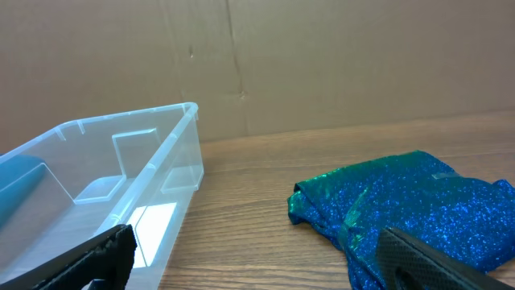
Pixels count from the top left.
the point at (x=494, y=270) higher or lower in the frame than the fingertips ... Lower.
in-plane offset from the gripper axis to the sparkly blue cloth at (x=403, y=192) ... Right 180 millimeters / down 114 millimeters.
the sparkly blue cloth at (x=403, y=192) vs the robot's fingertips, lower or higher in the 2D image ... Higher.
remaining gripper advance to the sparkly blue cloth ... 194 millimeters.
